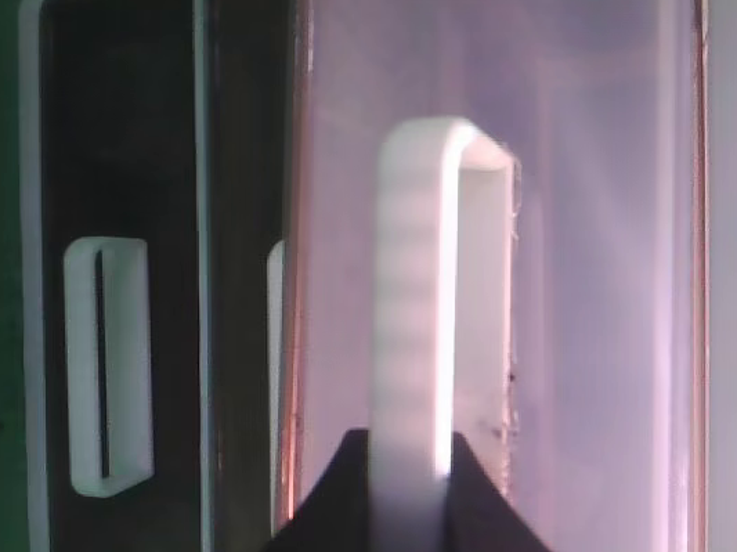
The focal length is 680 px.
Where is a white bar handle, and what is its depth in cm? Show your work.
Pixel: (123, 256)
Edges: (104, 236), (113, 495)
Span in pixels = √((113 - 104)² + (495 - 236)²) = 259 px
Real span ≈ 9.5 cm
Distance = focal length · real span / span in pixels = 680 · 9.5 / 259 = 24.9 cm
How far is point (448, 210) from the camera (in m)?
0.09
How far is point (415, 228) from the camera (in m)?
0.09
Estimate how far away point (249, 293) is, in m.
0.25
